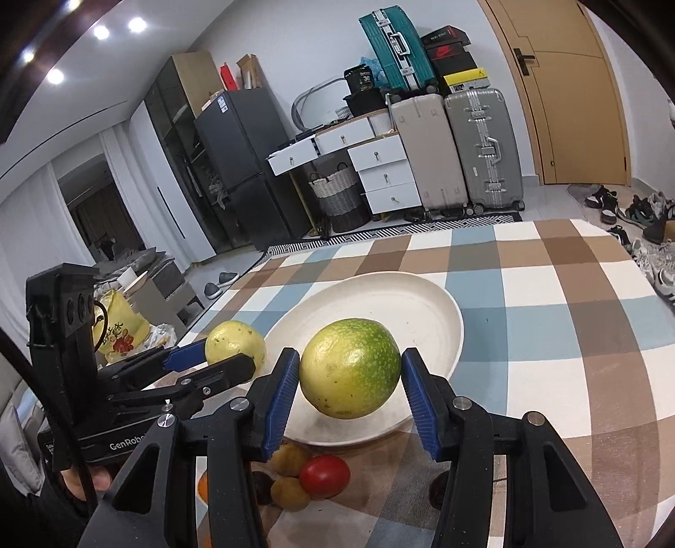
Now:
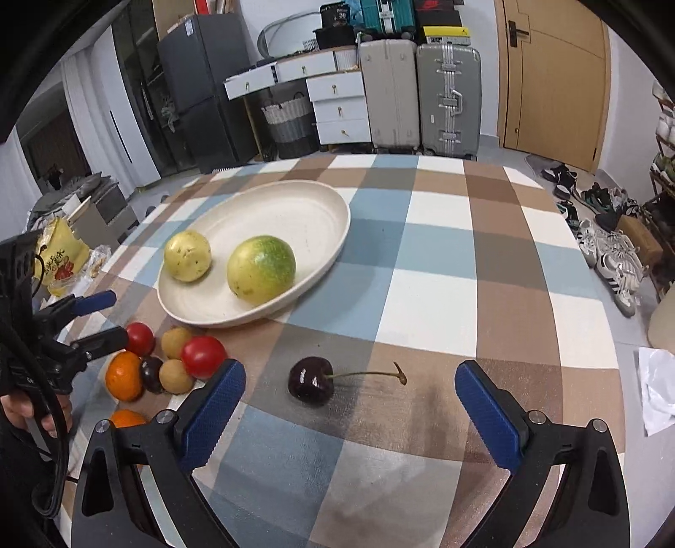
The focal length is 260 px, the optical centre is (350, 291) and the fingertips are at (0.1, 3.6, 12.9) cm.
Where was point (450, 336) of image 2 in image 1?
[572, 420]
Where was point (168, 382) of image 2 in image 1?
[283, 501]
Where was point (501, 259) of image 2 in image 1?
[597, 328]
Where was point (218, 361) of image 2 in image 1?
[344, 481]
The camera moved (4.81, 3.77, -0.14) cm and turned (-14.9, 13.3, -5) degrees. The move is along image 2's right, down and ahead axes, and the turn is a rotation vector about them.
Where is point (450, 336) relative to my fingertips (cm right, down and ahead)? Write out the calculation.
In image 1: (572, 420)
Lens distortion: too large to triangulate
Depth by eye ≈ 18.1 cm
Right of the camera ≈ 7.5 cm
Down from the camera ≈ 3.4 cm
Offset = (right, down, depth) − fingertips = (7.5, 3.4, 18.1) − (0.1, 3.6, 12.9) = (7.4, -0.2, 5.2) cm
Between the fingers? no
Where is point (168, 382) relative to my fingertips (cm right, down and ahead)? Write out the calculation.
In image 1: (283, 501)
Lens distortion: too large to triangulate
Depth by eye ≈ 15.8 cm
Right of the camera ≈ -14.4 cm
Down from the camera ≈ 7.2 cm
Offset = (right, down, depth) − fingertips = (-14.4, 7.2, 15.8) − (0.1, 3.6, 12.9) = (-14.5, 3.6, 2.9) cm
Between the fingers? no
